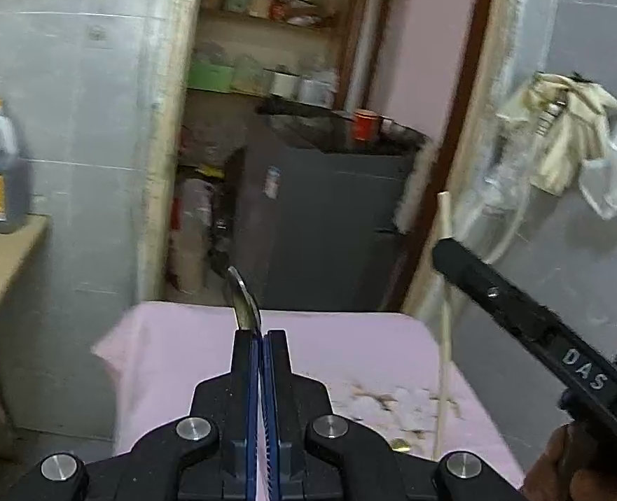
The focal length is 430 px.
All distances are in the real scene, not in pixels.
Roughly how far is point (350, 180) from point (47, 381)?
3.541 ft

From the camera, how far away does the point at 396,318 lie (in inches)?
29.78

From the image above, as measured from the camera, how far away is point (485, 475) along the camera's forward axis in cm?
6.6

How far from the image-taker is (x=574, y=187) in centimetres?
80.6

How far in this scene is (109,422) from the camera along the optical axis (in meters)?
1.092

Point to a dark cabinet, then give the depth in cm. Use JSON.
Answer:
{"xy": [321, 221], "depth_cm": 137.7}

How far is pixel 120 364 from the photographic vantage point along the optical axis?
58.4 centimetres

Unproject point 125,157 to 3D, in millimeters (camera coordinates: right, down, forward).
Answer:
(-356, -182, 773)

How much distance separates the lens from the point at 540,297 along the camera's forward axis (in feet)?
2.925

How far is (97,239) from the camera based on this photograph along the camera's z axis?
32.93 inches

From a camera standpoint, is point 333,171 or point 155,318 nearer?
point 155,318

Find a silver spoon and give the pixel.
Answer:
(244,299)

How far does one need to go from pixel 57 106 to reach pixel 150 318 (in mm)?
460

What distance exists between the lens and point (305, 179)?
129.4 centimetres

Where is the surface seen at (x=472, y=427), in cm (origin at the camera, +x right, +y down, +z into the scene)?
(24.3, 25.6, 55.8)

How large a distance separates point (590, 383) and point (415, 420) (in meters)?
0.475

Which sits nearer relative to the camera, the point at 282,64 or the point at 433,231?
the point at 433,231

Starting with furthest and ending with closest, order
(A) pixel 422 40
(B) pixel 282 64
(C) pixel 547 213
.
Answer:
(B) pixel 282 64, (A) pixel 422 40, (C) pixel 547 213

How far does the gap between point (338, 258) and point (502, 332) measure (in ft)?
2.090
